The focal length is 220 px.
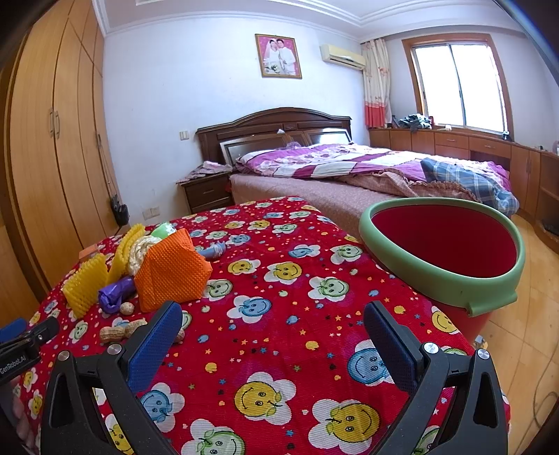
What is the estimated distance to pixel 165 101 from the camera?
5.251 ft

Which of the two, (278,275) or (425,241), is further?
(425,241)

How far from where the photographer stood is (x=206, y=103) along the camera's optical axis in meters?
1.806

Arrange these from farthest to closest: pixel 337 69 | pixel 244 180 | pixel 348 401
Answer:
pixel 337 69, pixel 244 180, pixel 348 401

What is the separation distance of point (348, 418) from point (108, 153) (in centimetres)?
222.2

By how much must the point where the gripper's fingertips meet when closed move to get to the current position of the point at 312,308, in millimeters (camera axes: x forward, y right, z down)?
(39, 30, 20)

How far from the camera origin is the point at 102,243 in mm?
448

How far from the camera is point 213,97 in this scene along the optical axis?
181.9 centimetres

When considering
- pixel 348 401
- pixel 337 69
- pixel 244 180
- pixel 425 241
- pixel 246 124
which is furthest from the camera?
pixel 337 69

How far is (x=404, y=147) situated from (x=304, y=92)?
5.263ft

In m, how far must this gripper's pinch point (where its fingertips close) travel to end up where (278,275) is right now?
0.091

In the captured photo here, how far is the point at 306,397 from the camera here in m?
0.101

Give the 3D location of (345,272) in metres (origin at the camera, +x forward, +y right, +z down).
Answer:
(0.206, 0.071, 0.033)

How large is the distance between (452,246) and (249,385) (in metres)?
0.374

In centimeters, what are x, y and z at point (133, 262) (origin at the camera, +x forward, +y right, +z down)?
(22.0, -17.1, 2.8)

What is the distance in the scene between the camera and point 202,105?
1799 mm

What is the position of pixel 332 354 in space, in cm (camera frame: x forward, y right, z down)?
(12.4, 3.8, 7.6)

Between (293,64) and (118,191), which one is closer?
(118,191)

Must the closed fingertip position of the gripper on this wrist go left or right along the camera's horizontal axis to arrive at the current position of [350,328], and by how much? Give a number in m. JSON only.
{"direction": "right", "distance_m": 0.054}

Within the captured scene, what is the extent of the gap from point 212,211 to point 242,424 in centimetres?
46.4

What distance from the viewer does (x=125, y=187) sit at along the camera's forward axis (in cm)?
168.3

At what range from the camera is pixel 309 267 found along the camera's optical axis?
223 mm

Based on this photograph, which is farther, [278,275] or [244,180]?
[244,180]

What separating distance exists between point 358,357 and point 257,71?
2.683 meters

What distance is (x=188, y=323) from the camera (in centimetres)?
17.3

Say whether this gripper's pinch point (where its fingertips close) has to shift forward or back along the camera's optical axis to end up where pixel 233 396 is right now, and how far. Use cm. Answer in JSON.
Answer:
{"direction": "back", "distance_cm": 2.2}

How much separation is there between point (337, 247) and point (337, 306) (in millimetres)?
93
